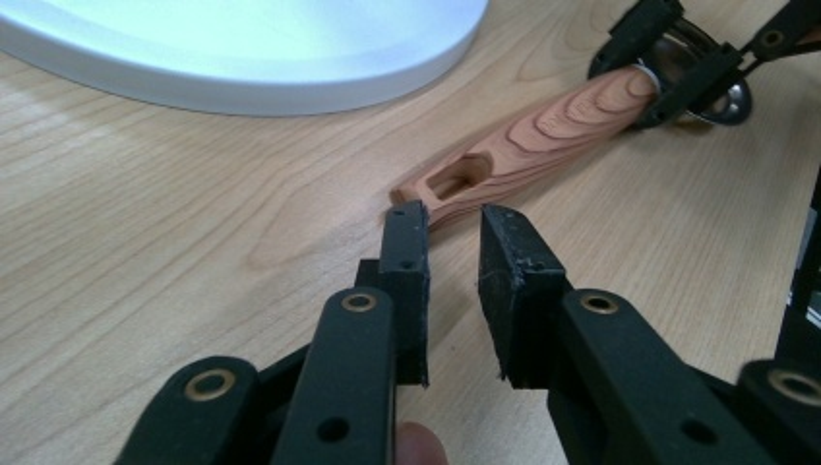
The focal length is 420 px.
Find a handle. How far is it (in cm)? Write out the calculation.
Position in the image: (477, 175)
Edges: (512, 120), (539, 174)
Apparent size = √((539 - 512)² + (174 - 120)²) = 60 px
True size ≈ 1.9 cm
Distance from the camera = focal length × true size / apparent size = 420 × 1.9 / 60 = 13.3 cm
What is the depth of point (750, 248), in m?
0.16
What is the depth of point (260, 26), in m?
0.13
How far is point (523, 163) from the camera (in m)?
0.13
